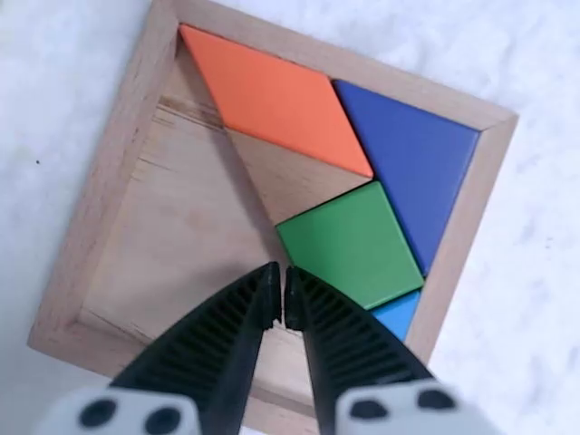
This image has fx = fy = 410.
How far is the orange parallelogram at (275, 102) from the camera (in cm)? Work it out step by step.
Physical span: about 2.5 cm
Endpoints: (262, 139), (290, 63)
Span in pixels = sqrt((290 - 262)^2 + (139 - 63)^2) = 81 px
Distance from the camera = focal length * physical span / span in pixels = 410 * 2.5 / 81 = 12.7 cm
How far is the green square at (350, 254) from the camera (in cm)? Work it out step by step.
Physical span: about 3.6 cm
Endpoints: (327, 202), (373, 307)
Span in pixels = sqrt((373 - 327)^2 + (307 - 202)^2) = 115 px
Distance from the camera = focal length * physical span / span in pixels = 410 * 3.6 / 115 = 12.8 cm
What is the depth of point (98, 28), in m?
0.137
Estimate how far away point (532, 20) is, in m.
0.134
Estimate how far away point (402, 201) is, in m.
0.127
